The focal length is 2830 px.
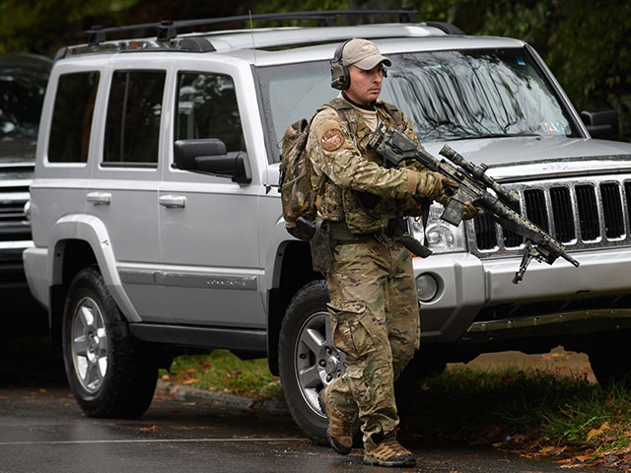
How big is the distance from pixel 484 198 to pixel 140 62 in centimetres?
527

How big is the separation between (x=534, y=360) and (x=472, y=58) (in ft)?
13.9

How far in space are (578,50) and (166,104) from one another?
5776 mm

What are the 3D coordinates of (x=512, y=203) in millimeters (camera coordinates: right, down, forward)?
(934, -157, 13437)

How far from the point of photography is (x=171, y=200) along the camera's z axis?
1664 cm

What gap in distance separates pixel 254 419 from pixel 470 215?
628cm

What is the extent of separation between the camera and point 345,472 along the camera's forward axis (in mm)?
13320

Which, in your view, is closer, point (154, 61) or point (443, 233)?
point (443, 233)

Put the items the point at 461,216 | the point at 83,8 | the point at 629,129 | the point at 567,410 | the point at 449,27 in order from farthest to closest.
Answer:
the point at 83,8 > the point at 629,129 > the point at 449,27 > the point at 567,410 > the point at 461,216

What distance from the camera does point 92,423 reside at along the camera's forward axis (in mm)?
18234

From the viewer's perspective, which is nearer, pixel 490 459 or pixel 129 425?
pixel 490 459

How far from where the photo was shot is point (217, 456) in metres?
14.7

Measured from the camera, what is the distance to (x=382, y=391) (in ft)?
43.7

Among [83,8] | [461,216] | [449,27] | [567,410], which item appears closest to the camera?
[461,216]

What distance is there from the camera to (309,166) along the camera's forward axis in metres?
13.6

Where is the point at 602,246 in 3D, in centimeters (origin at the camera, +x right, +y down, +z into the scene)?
(148, 5, 1460)

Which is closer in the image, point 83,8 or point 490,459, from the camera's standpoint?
point 490,459

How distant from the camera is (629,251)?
14.6 m

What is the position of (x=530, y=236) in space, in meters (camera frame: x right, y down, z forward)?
(1.01, 0.00, 13.26)

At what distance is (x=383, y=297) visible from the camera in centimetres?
1345

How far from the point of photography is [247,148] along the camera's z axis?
621 inches

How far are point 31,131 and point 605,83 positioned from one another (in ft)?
17.0

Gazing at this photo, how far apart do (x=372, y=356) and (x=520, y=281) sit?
3.05 ft
